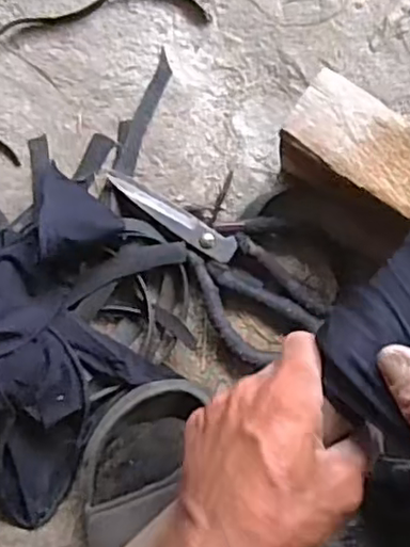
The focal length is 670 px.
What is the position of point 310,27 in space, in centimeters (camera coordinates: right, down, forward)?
(8.1, -19.1, 51.3)

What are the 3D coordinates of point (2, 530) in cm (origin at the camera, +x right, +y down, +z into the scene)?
(-15.7, 20.0, 52.1)

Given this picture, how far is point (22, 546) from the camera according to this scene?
51.5cm

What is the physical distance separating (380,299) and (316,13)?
0.262m

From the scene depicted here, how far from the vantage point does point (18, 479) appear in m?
0.503

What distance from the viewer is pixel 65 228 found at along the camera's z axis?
0.483 meters

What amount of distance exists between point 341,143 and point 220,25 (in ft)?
0.549

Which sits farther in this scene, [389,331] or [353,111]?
[353,111]

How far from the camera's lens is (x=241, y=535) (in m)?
0.328

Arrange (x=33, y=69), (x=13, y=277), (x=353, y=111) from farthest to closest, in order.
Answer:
(x=33, y=69) > (x=13, y=277) > (x=353, y=111)

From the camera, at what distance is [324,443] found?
363mm

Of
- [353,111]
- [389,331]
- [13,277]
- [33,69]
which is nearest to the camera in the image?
[389,331]

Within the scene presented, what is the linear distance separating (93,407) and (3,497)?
0.101 meters

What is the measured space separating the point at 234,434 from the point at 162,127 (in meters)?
0.267

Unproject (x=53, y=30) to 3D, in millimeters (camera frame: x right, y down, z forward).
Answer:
(-124, -200, 542)

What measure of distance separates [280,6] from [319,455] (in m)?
0.345

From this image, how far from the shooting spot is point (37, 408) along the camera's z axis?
0.485 meters

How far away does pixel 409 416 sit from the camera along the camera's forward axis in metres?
0.324

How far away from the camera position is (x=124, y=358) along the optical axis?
0.492 metres

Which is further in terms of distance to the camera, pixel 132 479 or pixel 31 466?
pixel 31 466

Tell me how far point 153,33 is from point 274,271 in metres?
0.215

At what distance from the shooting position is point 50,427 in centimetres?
48.5
